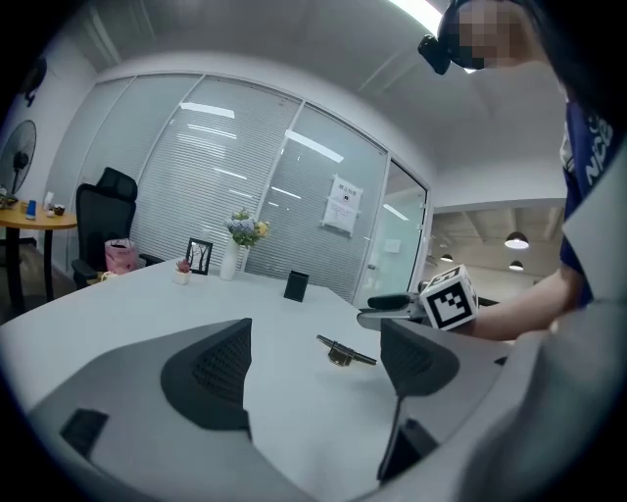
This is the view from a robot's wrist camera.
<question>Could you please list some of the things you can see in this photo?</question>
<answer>Table, office chair, vase of flowers, picture frame, fan, pendant lamps.</answer>
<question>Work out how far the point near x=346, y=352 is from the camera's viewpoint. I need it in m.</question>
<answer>about 0.313 metres</answer>
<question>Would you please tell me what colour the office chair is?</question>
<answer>The office chair is black.</answer>
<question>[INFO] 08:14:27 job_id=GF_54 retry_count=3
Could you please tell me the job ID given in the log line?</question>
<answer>The job ID in the log line is GF_54.</answer>
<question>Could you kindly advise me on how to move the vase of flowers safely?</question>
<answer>Please hold the vase firmly around its body and keep it upright so that it doesn't tip or spill.</answer>
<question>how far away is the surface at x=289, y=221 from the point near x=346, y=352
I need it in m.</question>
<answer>about 1.013 metres</answer>
